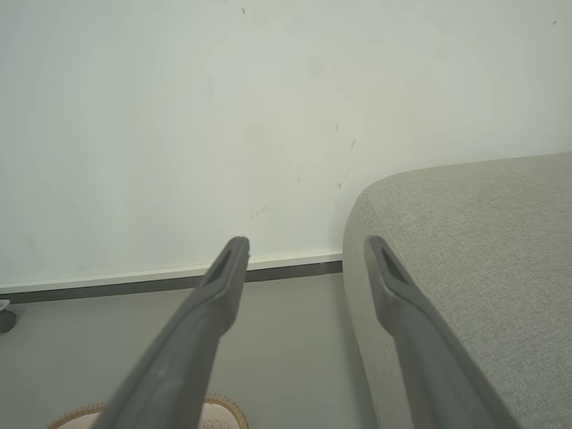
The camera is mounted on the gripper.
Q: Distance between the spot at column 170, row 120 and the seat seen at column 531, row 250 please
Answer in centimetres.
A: 60.3
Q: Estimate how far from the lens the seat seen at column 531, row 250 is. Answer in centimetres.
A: 24.6
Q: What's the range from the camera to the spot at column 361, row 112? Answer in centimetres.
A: 56.3
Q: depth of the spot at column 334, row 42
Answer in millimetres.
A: 512
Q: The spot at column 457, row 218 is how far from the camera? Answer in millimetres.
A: 318
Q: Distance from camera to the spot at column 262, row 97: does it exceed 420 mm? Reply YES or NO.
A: YES
